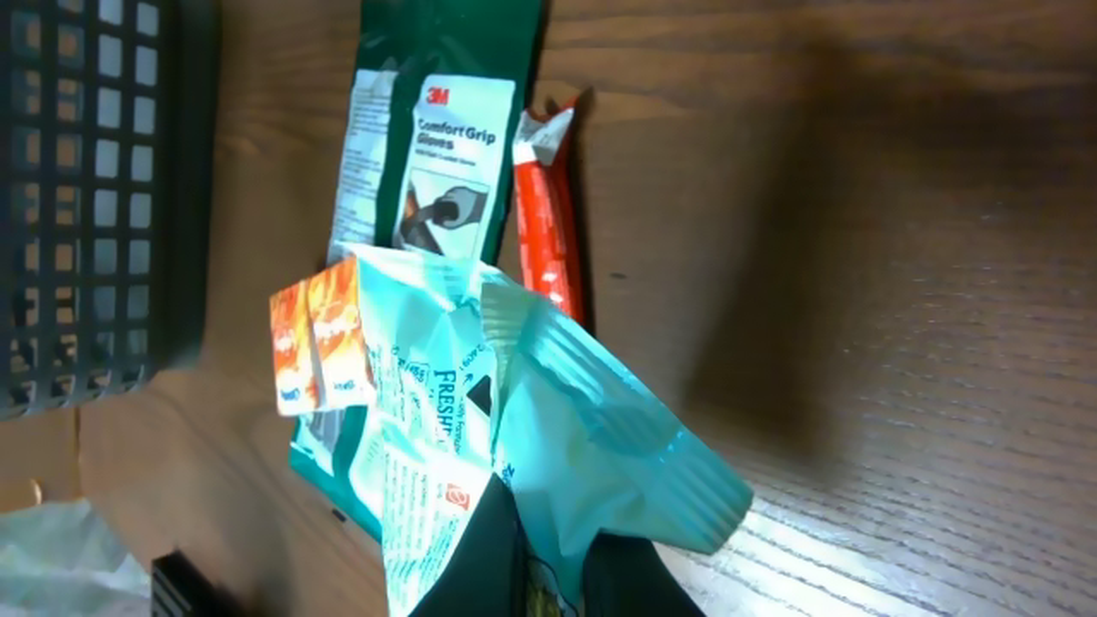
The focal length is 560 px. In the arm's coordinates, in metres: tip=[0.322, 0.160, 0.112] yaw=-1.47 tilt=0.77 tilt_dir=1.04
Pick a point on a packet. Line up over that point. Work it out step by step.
Packet: pixel (533, 412)
Spot straight below the gripper: (767, 406)
Error right in the image ≈ 0.005 m, after correcting for the viewing angle (in raw pixels, the point is left of the landing spot)
Error up in the image ≈ 0.019 m
Image right, in the arm's axes = (cos(yaw), sin(yaw)) = (cos(-1.47), sin(-1.47)) = (0.101, -0.995)
Image up, in the arm's axes = (-sin(yaw), cos(yaw)) = (0.995, 0.101)
Move = error right × image right + error up × image up = 0.005 × (0.101, -0.995) + 0.019 × (0.995, 0.101) = (0.019, -0.003) m
New position = tip + move = (0.322, 0.160) + (0.019, -0.003) = (0.341, 0.157) m
Length of the move = √(0.019² + (-0.003)²) = 0.019 m
Already lined up (within 0.02 m)? 0.019 < 0.02, so yes
